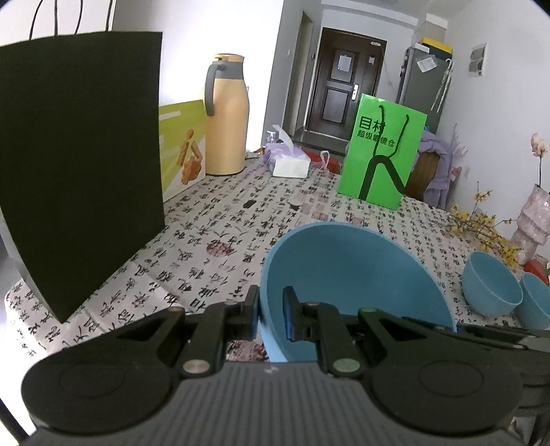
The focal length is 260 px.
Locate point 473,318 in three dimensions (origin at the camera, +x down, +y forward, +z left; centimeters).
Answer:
(17.4, 35.8, -38.7)

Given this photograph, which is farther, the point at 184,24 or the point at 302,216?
the point at 184,24

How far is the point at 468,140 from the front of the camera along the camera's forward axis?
174.6 cm

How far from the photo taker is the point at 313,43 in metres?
3.729

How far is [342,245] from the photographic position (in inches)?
8.53

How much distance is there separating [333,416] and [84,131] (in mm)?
335

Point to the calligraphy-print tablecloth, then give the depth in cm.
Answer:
[220, 233], 47.5 cm

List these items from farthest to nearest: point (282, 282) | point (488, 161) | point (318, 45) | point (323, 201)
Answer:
point (318, 45)
point (488, 161)
point (323, 201)
point (282, 282)

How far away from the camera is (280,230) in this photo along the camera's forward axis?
0.514 m

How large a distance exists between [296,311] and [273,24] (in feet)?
10.406

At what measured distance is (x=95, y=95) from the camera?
0.221 metres

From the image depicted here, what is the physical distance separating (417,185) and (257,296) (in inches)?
53.93

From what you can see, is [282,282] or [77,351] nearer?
[77,351]

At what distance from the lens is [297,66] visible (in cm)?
371.1

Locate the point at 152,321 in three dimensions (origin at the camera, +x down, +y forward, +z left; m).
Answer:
(0.033, 0.080, 0.043)

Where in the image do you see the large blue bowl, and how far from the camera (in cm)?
(354, 274), 22.4 cm

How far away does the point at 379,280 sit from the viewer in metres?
0.219

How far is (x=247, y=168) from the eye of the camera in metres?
0.761

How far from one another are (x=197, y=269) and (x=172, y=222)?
143mm
